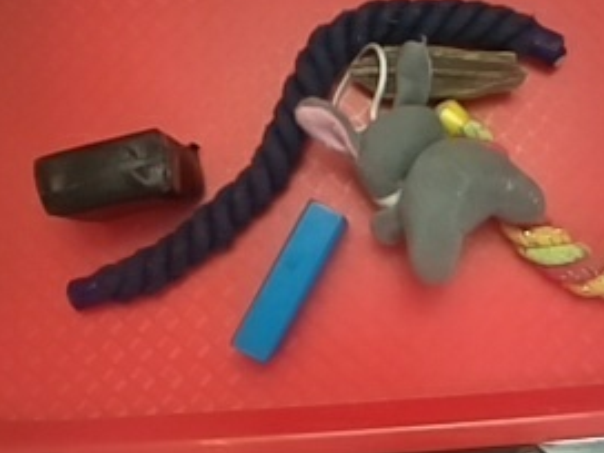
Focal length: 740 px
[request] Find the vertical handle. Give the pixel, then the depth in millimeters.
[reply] I can't spot any vertical handle.
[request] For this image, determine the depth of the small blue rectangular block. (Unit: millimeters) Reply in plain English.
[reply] The scene depth at the small blue rectangular block is 275 mm.
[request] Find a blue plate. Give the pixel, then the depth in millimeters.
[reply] I can't spot any blue plate.
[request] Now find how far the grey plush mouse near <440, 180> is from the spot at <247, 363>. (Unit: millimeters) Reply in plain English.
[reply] The segment joining the spot at <247, 363> and the grey plush mouse near <440, 180> has a length of 109 mm.
